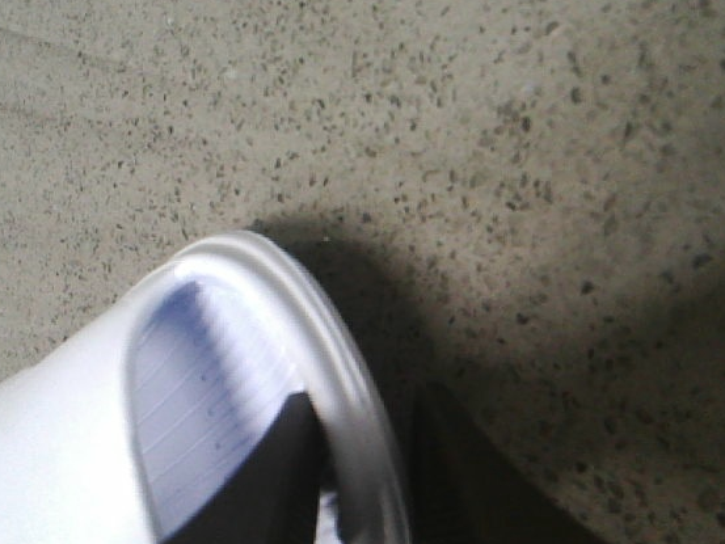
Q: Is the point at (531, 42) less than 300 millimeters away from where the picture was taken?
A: Yes.
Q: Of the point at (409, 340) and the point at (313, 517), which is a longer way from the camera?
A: point at (409, 340)
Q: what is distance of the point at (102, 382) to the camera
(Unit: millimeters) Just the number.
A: 147
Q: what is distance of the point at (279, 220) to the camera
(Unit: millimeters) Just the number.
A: 171
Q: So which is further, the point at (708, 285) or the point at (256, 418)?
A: point at (256, 418)
